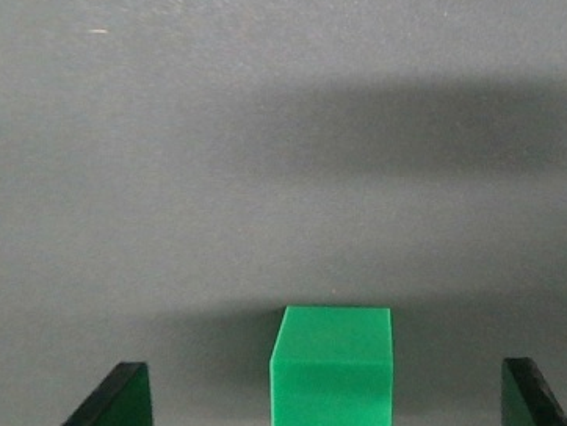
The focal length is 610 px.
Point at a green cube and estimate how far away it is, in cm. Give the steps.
Location: (332, 387)
Edge pixels: (270, 386), (392, 386)
Span in the image = 392 - 270 = 122 px
Actual span ~ 3.4 cm
Distance = focal length * actual span / span in the image = 610 * 3.4 / 122 = 17.0 cm
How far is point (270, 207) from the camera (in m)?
0.20
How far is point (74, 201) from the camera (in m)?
0.20
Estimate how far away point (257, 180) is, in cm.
19.3
